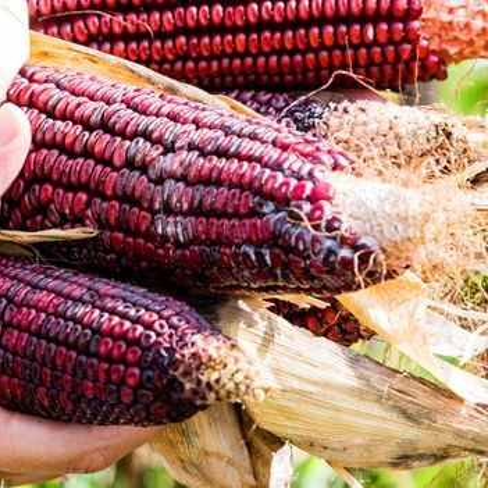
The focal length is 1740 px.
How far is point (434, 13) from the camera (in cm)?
61.4
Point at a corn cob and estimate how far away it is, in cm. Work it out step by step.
Pixel: (192, 192)
Endpoints: (34, 146), (417, 238)
Size in the image = √((417 - 34)² + (238 - 146)²) = 394 px
True size ≈ 12.5 cm
Depth = focal length · true size / size in the image = 1740 · 12.5 / 394 = 55.2 cm
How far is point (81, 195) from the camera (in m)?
0.575
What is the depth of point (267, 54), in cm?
63.0
